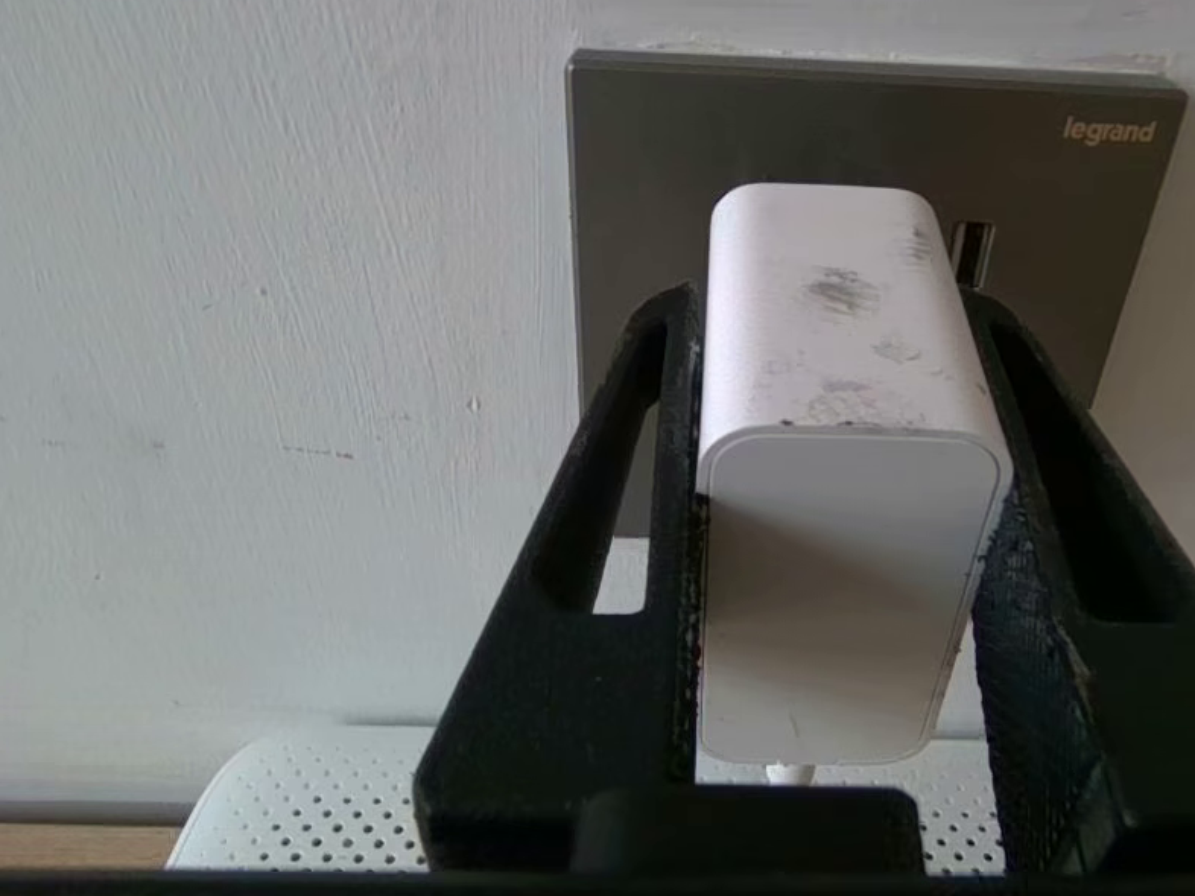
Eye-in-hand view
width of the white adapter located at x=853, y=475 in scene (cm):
3
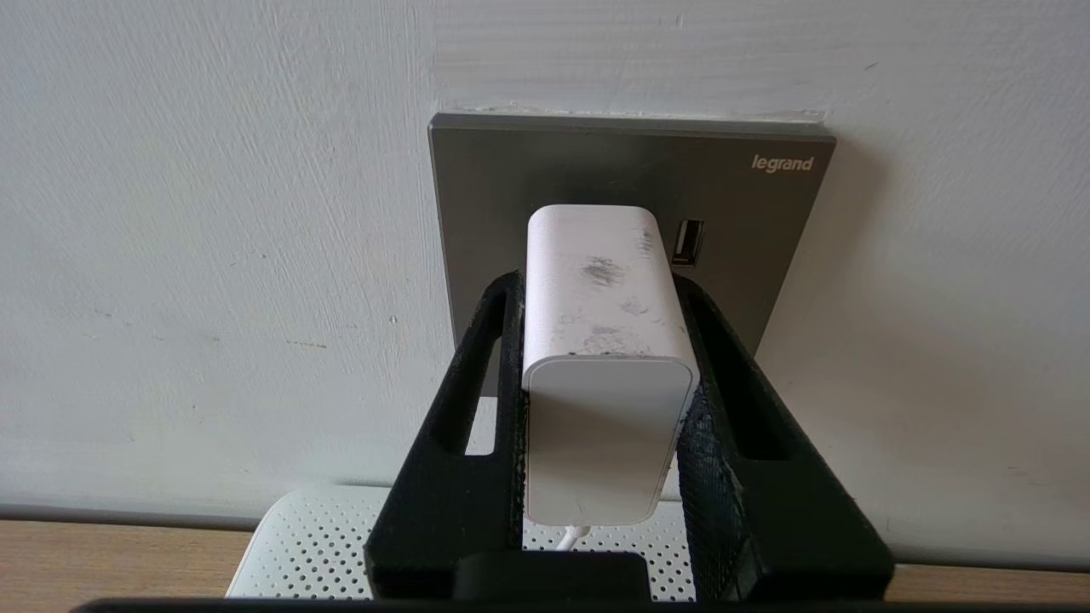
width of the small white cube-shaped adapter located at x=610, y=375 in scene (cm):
3
